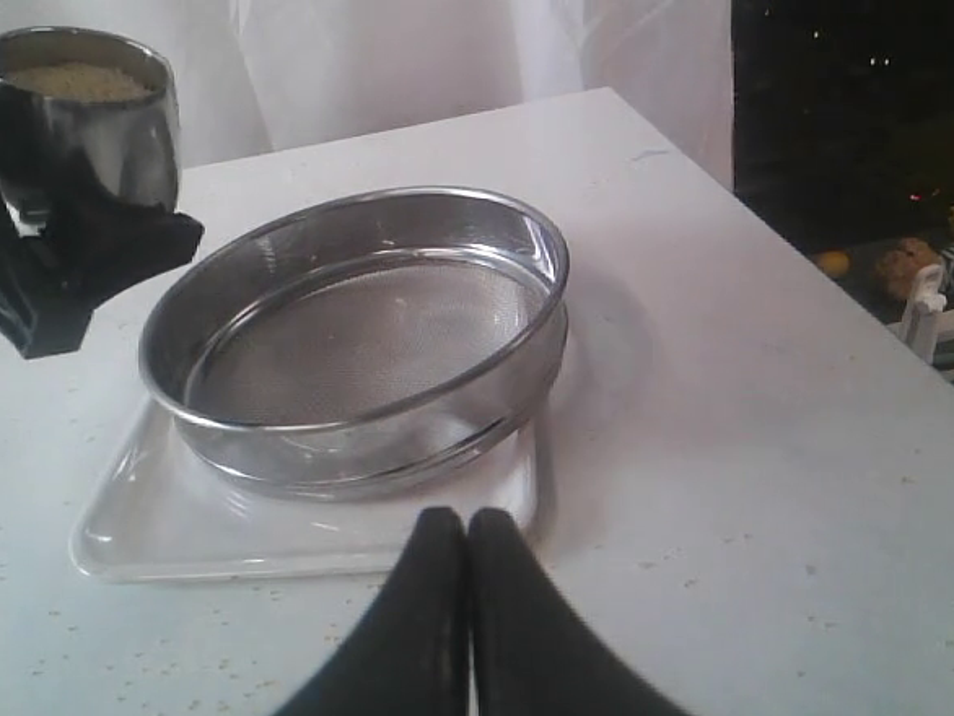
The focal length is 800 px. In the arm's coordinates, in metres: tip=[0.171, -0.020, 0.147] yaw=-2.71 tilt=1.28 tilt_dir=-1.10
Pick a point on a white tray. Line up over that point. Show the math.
White tray: at (142, 529)
Going straight down, the gripper lands: below the image
Gap right in the image ≈ -0.155 m
Gap up in the image ≈ 0.161 m
Image right, in the arm's axes = (cos(yaw), sin(yaw)) = (cos(-2.71), sin(-2.71)) = (-0.908, -0.418)
Image up, in the arm's axes = (-sin(yaw), cos(yaw)) = (0.418, -0.908)
Move = gap right × image right + gap up × image up = -0.155 × (-0.908, -0.418) + 0.161 × (0.418, -0.908) = (0.208, -0.081) m
Target = tip + move = (0.171, -0.020) + (0.208, -0.081) = (0.379, -0.101) m
Length of the move = √(0.208² + (-0.081)²) = 0.223 m
Lined up before the move (within 0.02 m)? 0.223 ≥ 0.02, so no
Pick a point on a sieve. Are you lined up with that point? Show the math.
Sieve: at (355, 342)
Going straight down, the gripper lands: below the image
Gap right in the image ≈ -0.071 m
Gap up in the image ≈ 0.281 m
Image right, in the arm's axes = (cos(yaw), sin(yaw)) = (cos(-2.71), sin(-2.71)) = (-0.908, -0.418)
Image up, in the arm's axes = (-sin(yaw), cos(yaw)) = (0.418, -0.908)
Move = gap right × image right + gap up × image up = -0.071 × (-0.908, -0.418) + 0.281 × (0.418, -0.908) = (0.182, -0.225) m
Target = tip + move = (0.171, -0.020) + (0.182, -0.225) = (0.353, -0.245) m
Length of the move = √(0.182² + (-0.225)²) = 0.289 m
Lined up (within 0.02 m)? 0.289 ≥ 0.02, so no
